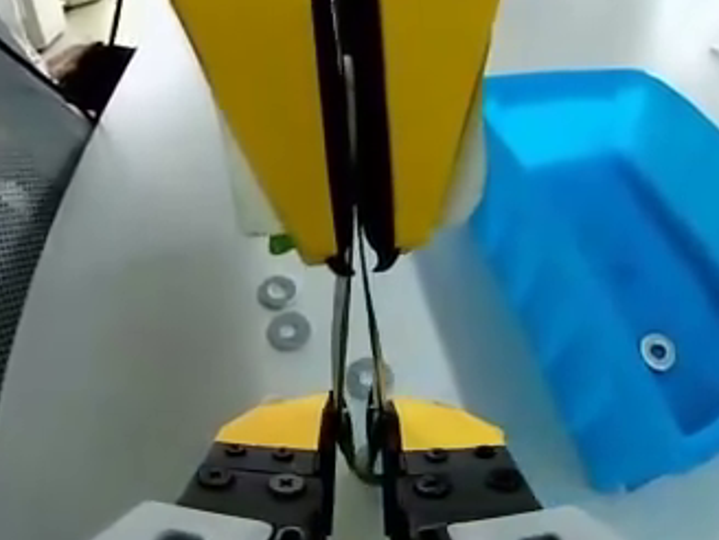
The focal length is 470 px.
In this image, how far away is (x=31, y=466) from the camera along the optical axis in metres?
0.127

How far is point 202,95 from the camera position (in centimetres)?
28.8

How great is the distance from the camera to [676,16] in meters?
0.402

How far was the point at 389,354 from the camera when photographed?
16.0 centimetres

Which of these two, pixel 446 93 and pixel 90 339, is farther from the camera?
pixel 90 339

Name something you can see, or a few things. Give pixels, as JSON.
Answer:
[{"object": "tweezers", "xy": [349, 310]}]

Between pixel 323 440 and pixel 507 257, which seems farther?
pixel 507 257

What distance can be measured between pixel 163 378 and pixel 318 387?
57mm

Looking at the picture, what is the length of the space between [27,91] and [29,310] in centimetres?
15.0

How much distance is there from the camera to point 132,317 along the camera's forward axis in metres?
0.172

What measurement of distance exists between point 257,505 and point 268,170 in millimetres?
55

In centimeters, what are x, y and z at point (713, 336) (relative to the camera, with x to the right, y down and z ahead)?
(14.1, 3.4, 14.6)

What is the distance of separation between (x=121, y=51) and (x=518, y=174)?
3.094ft

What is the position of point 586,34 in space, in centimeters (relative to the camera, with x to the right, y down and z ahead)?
(20.9, -20.7, 34.6)

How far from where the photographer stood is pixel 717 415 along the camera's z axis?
4.90 inches

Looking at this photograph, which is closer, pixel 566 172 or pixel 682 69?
pixel 566 172

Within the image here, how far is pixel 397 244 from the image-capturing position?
5.5cm

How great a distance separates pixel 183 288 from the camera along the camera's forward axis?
0.182 meters
